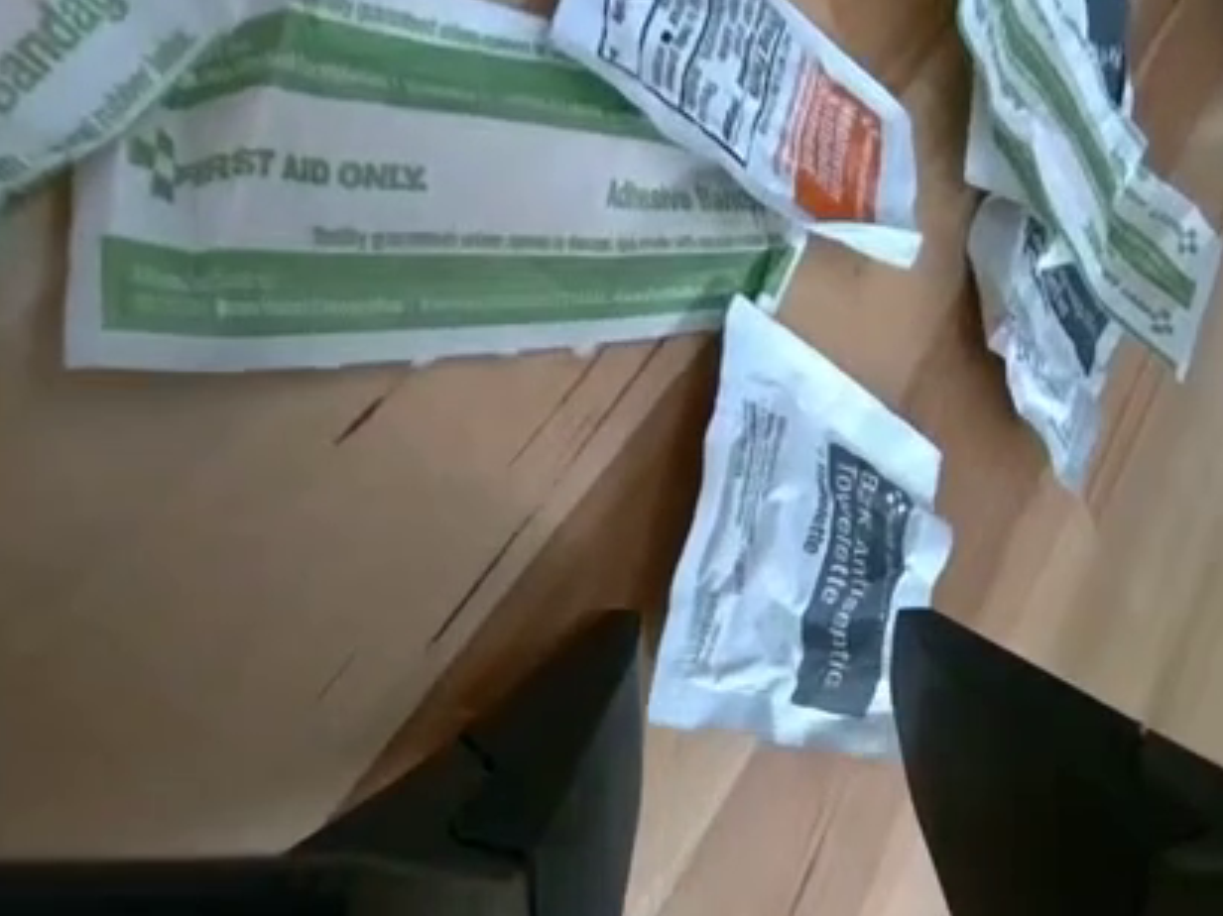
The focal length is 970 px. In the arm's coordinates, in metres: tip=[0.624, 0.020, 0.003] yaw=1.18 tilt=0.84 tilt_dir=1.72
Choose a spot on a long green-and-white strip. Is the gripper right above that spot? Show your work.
Long green-and-white strip: pixel (406, 197)
Going straight down, the gripper lands at: (723, 641)
Gap right in the picture ≈ -0.042 m
Gap up in the picture ≈ 0.043 m
Picture right, in the arm's axes = (cos(yaw), sin(yaw)) = (cos(1.18), sin(1.18)) = (0.381, 0.925)
Picture up, in the arm's axes = (-sin(yaw), cos(yaw)) = (-0.925, 0.381)
Move = gap right · picture right + gap up · picture up = -0.042 · (0.381, 0.925) + 0.043 · (-0.925, 0.381) = (-0.056, -0.022) m
Target = tip + move = (0.624, 0.020) + (-0.056, -0.022) = (0.568, -0.002) m
Length of the move = √((-0.056)² + (-0.022)²) = 0.060 m
Lined up (within 0.02 m)? 0.060 ≥ 0.02, so no
